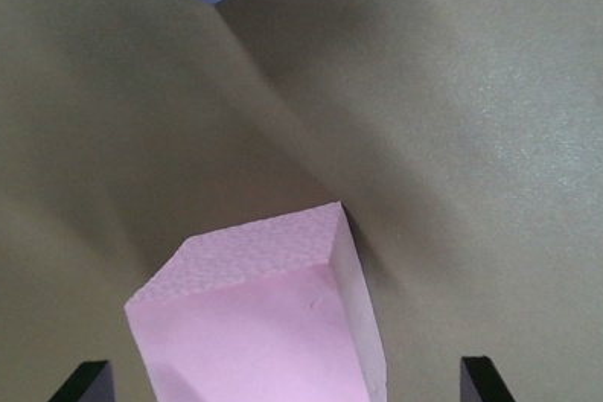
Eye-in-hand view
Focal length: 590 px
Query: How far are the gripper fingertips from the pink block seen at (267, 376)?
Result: ~1.0 cm
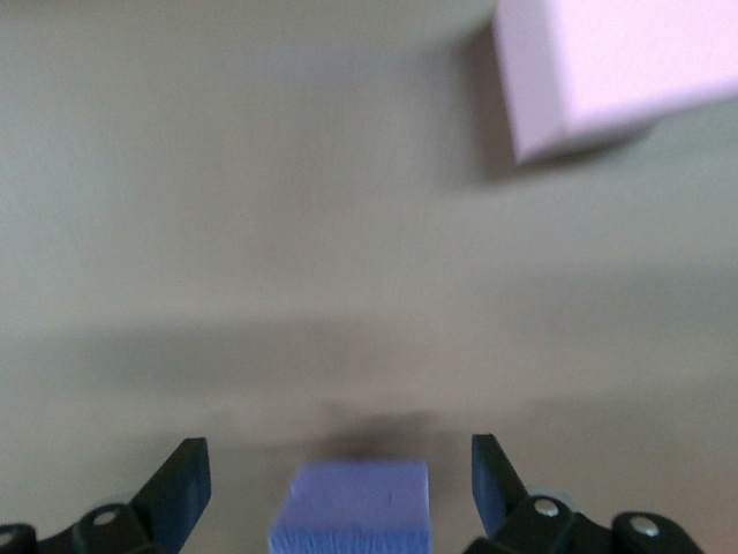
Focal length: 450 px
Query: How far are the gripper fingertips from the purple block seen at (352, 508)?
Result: ~2.5 cm
